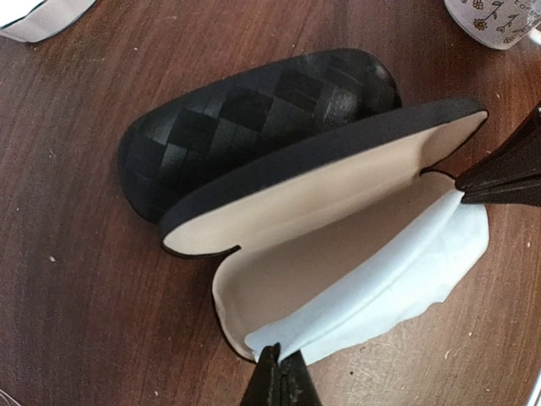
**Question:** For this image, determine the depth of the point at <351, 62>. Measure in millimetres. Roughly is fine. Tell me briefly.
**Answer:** Approximately 134 millimetres.

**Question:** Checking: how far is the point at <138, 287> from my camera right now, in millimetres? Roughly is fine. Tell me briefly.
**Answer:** Somewhere near 152 millimetres.

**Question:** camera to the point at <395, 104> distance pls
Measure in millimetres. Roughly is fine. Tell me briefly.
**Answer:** Depth: 138 millimetres.

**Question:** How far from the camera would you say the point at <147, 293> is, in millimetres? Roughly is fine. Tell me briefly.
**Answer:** About 152 millimetres from the camera.

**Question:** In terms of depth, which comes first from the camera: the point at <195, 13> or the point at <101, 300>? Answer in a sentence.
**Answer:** That's the point at <101, 300>.

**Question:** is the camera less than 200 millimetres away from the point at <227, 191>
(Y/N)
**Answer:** Y

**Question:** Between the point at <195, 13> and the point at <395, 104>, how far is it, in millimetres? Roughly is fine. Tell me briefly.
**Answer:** About 159 millimetres apart.

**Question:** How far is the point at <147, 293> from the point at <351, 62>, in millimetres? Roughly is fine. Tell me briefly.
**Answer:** Approximately 174 millimetres.

